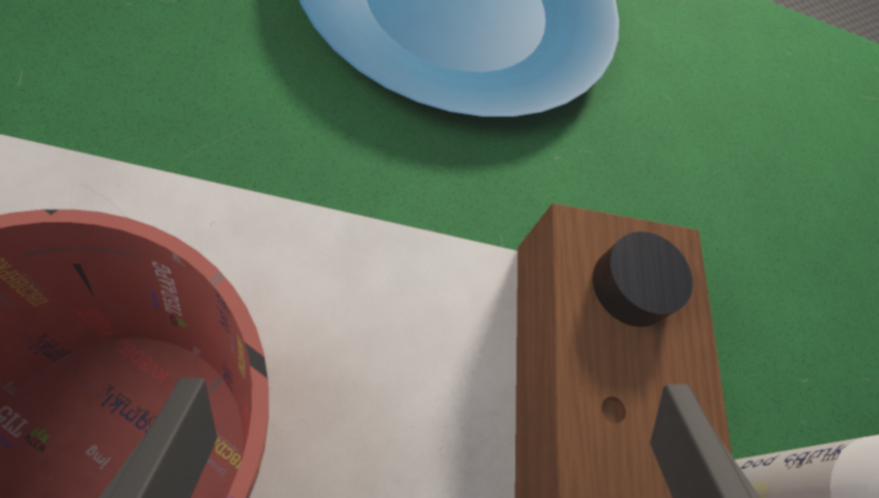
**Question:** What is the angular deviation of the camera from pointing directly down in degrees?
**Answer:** Around 29 degrees.

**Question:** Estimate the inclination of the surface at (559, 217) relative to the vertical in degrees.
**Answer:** Around 89 degrees.

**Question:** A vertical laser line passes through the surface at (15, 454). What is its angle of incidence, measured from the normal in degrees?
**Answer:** Around 0 degrees.

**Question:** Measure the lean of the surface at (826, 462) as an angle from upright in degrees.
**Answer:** Around 0 degrees.

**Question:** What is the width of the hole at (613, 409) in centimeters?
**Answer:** Around 1.1 cm.

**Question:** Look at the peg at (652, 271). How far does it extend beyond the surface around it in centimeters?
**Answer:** Around 1.8 cm.

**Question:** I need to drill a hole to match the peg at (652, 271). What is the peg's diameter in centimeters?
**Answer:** Around 4.0 cm.

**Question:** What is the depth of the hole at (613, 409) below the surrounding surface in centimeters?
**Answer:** Around 0.4 cm.

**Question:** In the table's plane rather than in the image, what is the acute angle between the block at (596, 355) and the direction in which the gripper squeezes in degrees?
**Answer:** Around 87 degrees.

